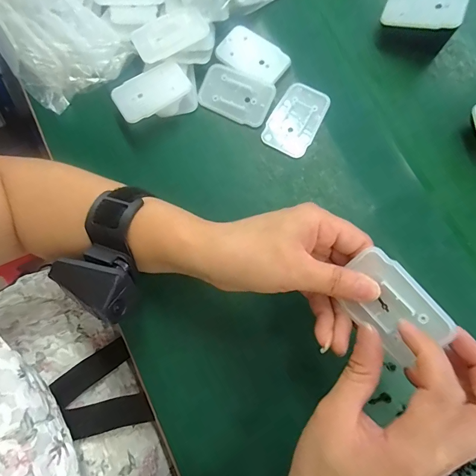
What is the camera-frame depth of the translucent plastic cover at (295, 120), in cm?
32.0
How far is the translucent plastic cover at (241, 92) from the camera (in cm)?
32.2
